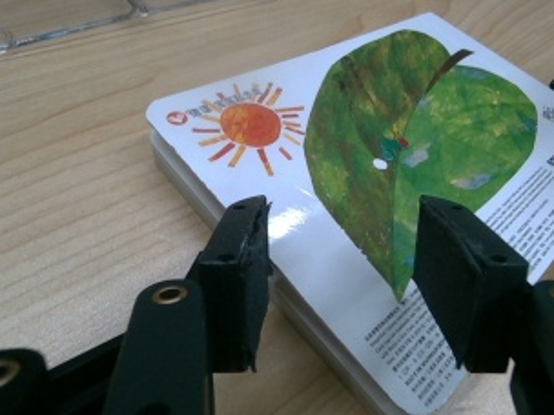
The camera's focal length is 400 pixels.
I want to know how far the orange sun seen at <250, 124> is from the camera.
That's 6.0 in.
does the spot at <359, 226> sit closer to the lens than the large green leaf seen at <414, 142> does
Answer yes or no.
Yes.
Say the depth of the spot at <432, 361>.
Roughly 3.8 in.
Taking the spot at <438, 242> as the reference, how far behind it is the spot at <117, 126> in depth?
About 3.1 in further away.
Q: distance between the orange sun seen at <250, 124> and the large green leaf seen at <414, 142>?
Just about 2.6 in.
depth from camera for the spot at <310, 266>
The camera is 4.8 in from the spot at <310, 266>.
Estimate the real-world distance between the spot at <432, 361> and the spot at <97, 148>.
~5.3 in
